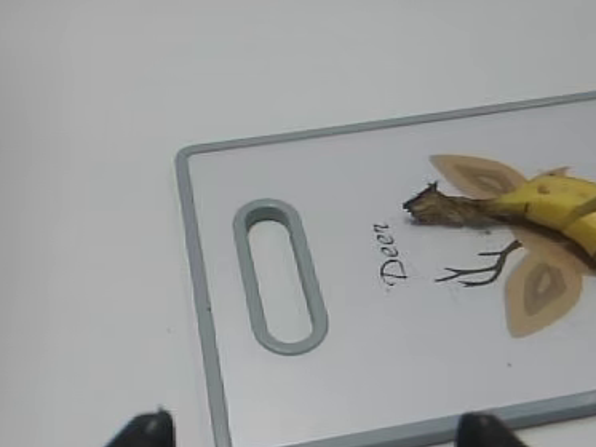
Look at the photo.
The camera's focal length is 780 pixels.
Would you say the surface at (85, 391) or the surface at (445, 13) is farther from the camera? surface at (445, 13)
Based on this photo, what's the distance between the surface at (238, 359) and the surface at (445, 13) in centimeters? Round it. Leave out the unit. 34
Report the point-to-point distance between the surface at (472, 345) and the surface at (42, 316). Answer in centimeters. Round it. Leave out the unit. 22
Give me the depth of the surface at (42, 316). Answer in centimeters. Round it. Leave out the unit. 41
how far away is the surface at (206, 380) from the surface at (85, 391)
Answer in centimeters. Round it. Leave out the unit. 6
